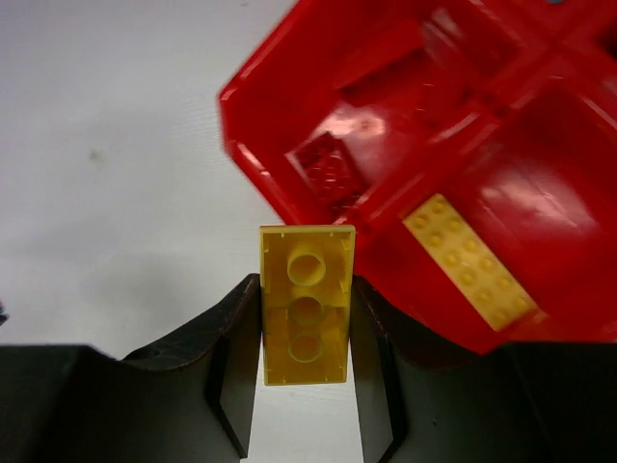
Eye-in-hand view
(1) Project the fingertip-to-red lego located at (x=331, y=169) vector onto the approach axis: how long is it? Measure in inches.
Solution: 5.1
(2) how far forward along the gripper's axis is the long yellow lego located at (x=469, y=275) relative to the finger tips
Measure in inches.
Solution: 2.4
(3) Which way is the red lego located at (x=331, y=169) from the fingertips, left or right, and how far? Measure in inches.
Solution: right 0.7
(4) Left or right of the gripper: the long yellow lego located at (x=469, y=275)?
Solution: right
